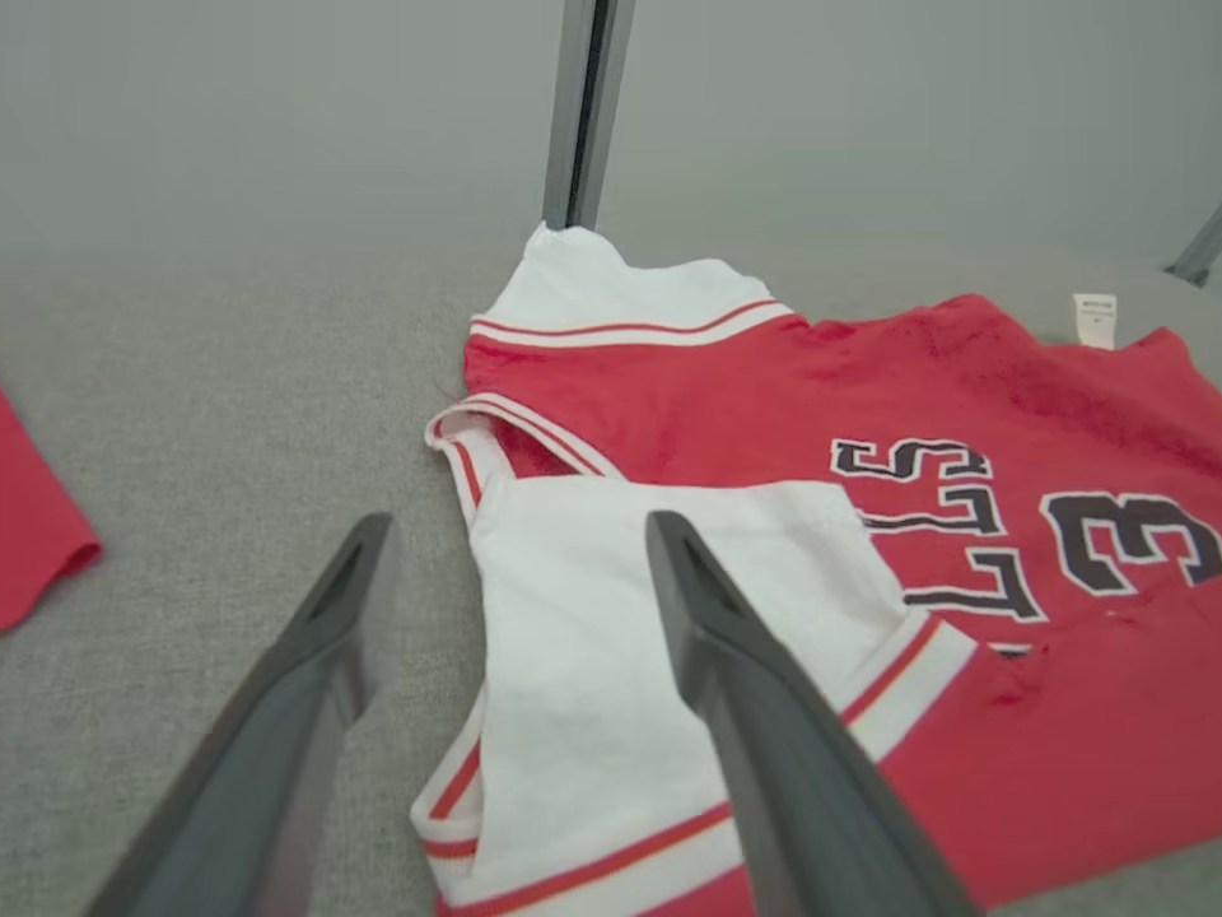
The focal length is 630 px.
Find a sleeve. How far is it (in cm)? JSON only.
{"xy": [1164, 734], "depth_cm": 16.7}
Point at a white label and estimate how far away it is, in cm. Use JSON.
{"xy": [1095, 303], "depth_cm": 32.9}
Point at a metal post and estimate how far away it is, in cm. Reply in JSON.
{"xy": [581, 131], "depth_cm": 66.6}
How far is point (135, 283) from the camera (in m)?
0.312
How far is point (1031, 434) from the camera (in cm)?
26.5
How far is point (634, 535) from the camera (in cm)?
19.1
